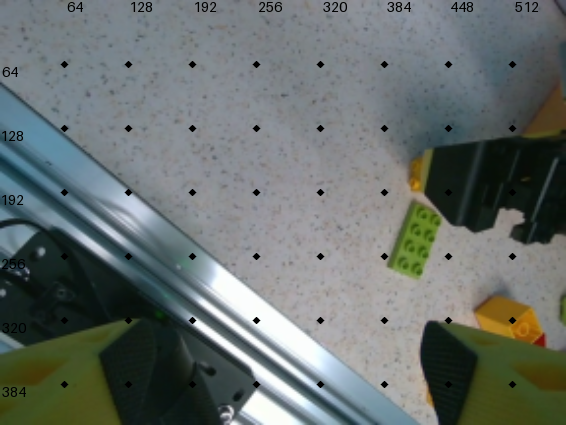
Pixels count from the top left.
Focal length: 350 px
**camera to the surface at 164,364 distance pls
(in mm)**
138 millimeters

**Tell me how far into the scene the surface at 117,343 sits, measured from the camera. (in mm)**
76 millimeters

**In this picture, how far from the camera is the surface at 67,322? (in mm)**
237 millimeters

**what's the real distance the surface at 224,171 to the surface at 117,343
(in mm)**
203 millimeters

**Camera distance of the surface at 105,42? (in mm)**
242 millimeters

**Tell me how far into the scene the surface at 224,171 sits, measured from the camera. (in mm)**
270 millimeters

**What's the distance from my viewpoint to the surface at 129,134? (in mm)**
249 millimeters

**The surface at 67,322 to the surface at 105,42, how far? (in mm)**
199 millimeters

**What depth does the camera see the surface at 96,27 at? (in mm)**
240 millimeters

